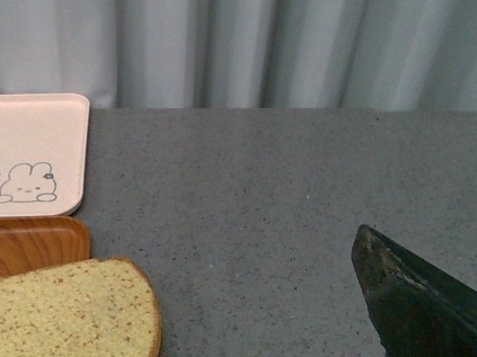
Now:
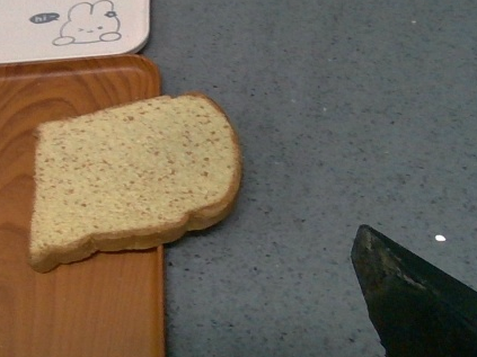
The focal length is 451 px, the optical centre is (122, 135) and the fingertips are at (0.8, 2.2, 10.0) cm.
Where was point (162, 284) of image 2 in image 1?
out of view
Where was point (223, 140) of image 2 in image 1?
[145, 304]
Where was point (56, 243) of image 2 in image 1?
out of view
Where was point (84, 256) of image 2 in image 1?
out of view
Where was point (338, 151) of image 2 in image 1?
[250, 315]
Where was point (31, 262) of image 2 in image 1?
out of view
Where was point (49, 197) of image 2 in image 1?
out of view
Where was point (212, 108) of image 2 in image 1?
[136, 273]
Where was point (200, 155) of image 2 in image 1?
[123, 320]
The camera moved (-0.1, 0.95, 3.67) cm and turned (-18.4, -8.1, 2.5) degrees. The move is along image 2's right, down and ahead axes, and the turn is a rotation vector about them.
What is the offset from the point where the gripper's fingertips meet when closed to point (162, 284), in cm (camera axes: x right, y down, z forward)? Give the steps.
In image 1: out of view, so can't triangulate
Depth ≈ 25.7 cm
Right of the camera = (x - centre x) × depth / focal length = (162 - 122) × 25.7 / 451 = 2.3 cm
Down from the camera = (y - centre y) × depth / focal length = (284 - 135) × 25.7 / 451 = 8.5 cm
From the fingertips = (right, down, depth) - fingertips = (2.3, 8.5, 25.7) - (0.8, 2.2, 10.0) = (1.5, 6.3, 15.7) cm
Between the fingers? no
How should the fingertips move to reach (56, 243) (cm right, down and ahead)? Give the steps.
In image 1: out of view, so can't triangulate
Depth ≈ 27.1 cm
Right of the camera = (x - centre x) × depth / focal length = (56 - 122) × 27.1 / 451 = -4.0 cm
Down from the camera = (y - centre y) × depth / focal length = (243 - 135) × 27.1 / 451 = 6.5 cm
From the fingertips = (right, down, depth) - fingertips = (-4.0, 6.5, 27.1) - (0.8, 2.2, 10.0) = (-4.8, 4.3, 17.1) cm
Between the fingers? no
